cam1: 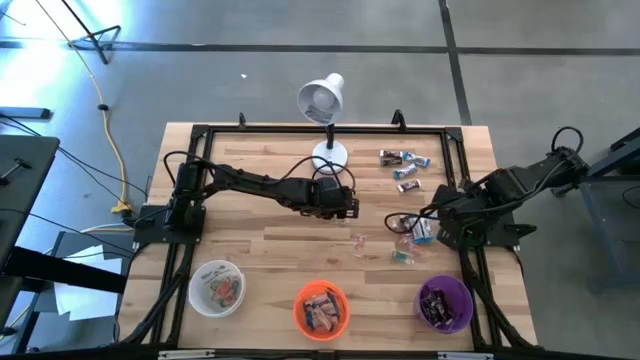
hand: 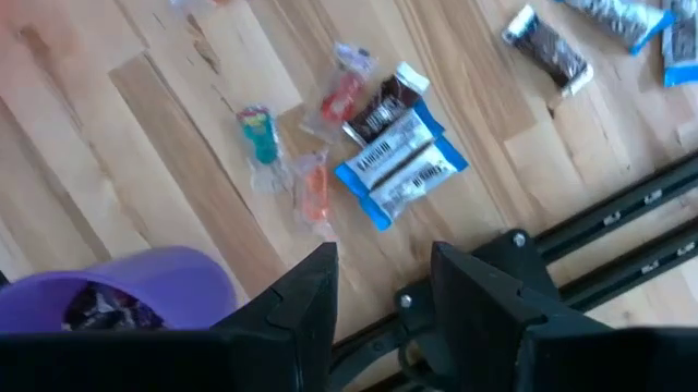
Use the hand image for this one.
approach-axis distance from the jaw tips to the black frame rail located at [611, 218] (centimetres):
17.3
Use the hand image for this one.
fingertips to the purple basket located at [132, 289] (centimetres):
16.8
